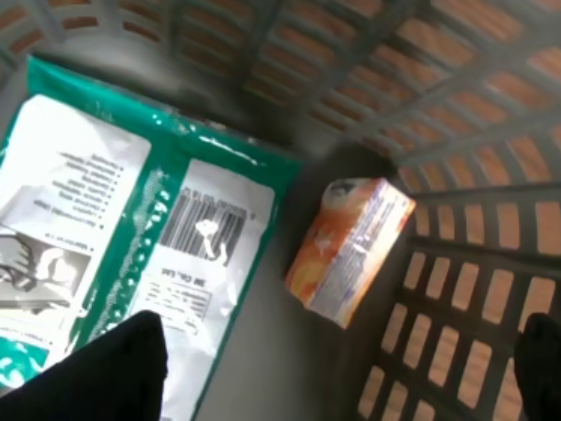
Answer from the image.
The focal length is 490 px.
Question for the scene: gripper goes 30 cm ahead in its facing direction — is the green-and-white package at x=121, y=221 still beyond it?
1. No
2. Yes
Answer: 1
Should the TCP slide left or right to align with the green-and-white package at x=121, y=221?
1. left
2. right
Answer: 1
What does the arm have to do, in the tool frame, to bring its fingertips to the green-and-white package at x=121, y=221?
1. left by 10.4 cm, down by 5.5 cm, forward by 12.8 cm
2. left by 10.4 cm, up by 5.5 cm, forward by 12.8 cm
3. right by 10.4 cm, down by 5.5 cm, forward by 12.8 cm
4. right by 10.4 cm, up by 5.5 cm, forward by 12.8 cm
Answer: 1
